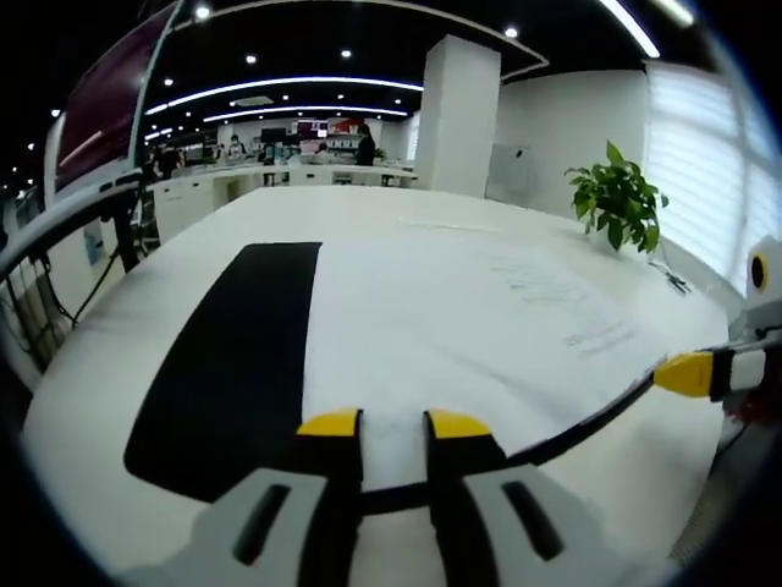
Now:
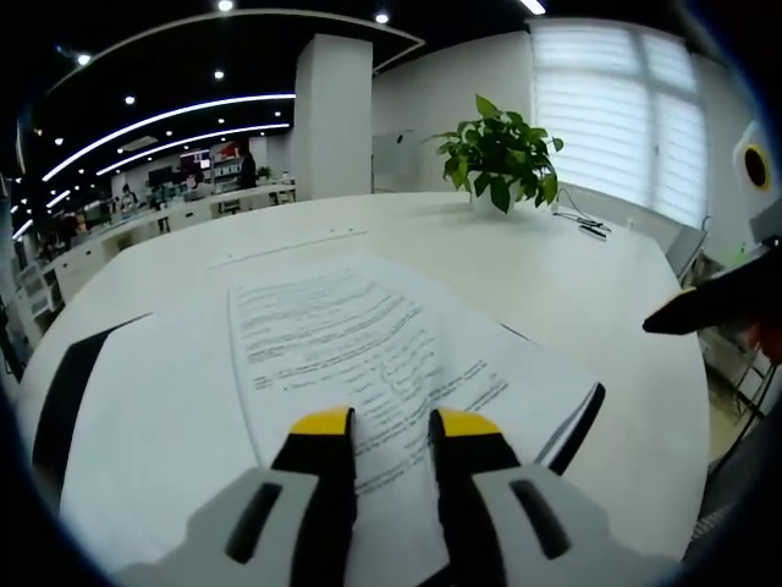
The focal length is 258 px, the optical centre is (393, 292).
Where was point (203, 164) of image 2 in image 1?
[320, 133]
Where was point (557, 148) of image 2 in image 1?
[664, 204]
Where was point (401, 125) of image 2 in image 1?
[520, 140]
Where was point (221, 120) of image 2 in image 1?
[341, 96]
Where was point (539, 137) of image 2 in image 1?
[651, 192]
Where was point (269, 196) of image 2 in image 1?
[381, 177]
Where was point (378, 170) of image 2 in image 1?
[492, 178]
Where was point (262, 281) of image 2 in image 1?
[478, 248]
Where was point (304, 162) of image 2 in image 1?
[427, 154]
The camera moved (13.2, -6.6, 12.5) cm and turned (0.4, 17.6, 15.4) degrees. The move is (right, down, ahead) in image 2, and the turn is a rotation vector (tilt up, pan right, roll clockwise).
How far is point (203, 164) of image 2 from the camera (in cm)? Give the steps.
In image 1: (320, 133)
Lens distortion: too large to triangulate
Depth: about 331.1 cm
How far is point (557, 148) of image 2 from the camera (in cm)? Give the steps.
In image 1: (664, 204)
Lens distortion: too large to triangulate
Depth: about 58.8 cm
